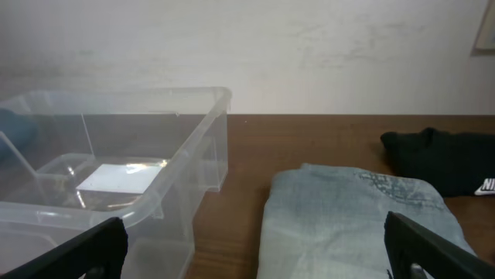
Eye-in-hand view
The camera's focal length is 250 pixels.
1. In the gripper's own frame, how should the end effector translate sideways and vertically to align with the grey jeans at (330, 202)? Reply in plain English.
It's 9.2 centimetres to the right and 10.6 centimetres down.
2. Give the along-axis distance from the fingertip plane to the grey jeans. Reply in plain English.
14.9 centimetres along the approach axis.
